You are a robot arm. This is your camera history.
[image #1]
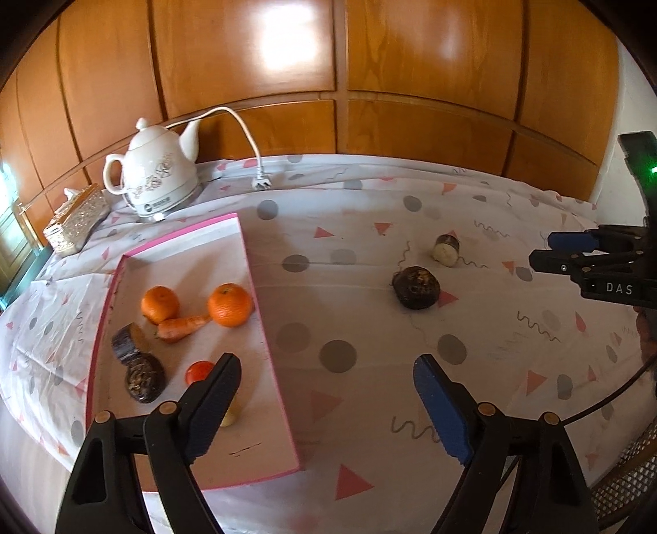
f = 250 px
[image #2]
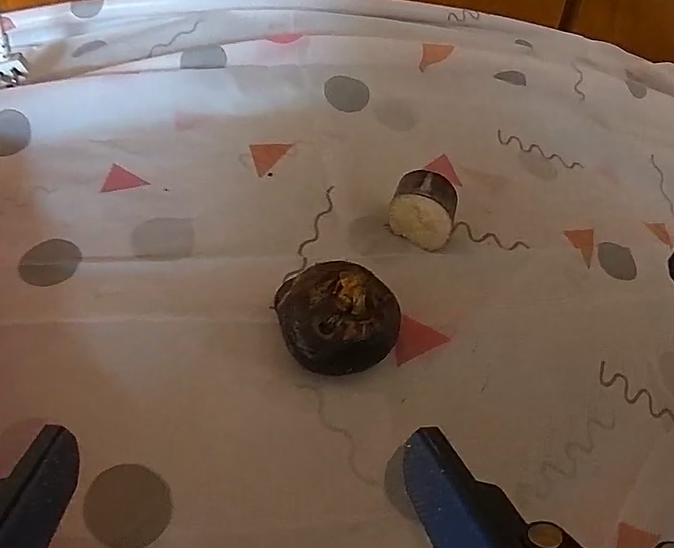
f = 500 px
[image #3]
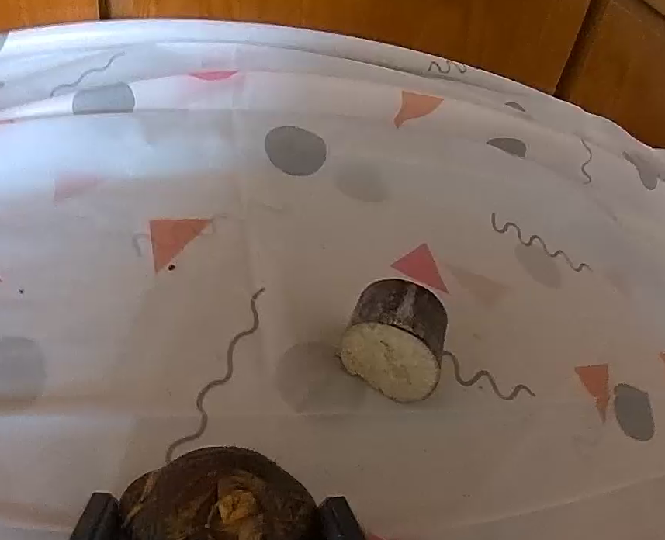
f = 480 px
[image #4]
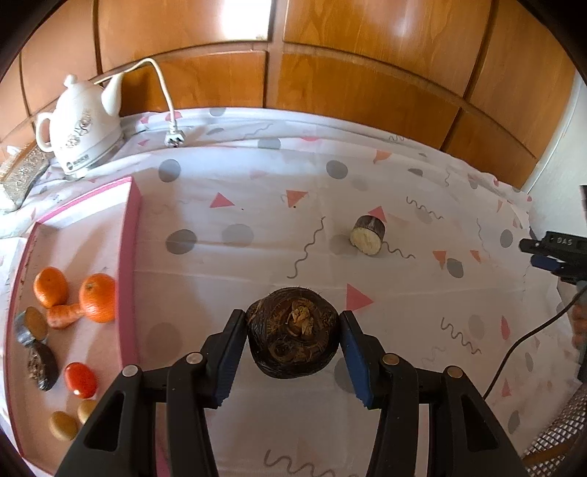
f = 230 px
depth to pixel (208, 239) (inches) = 7.9
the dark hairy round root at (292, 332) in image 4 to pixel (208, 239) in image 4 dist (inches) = 5.5
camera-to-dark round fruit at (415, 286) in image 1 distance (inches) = 9.1
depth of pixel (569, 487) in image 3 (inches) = 5.8
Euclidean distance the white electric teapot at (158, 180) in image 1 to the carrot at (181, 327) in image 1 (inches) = 12.0
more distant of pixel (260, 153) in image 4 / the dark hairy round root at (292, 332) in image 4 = pixel (260, 153) in image 4
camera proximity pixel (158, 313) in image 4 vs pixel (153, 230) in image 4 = pixel (158, 313) in image 4
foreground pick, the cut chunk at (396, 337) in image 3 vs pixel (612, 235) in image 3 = cut chunk at (396, 337) in image 3
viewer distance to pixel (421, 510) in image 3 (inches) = 5.0
